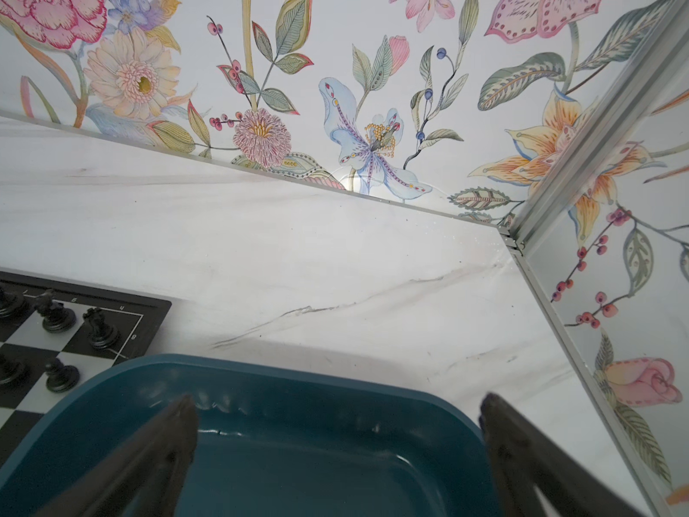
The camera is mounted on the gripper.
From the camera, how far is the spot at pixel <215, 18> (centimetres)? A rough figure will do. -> About 36 cm.
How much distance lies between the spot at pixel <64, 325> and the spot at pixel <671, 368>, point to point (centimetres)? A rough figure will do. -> About 55 cm.
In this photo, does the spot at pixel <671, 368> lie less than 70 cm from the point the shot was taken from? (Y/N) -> Y.
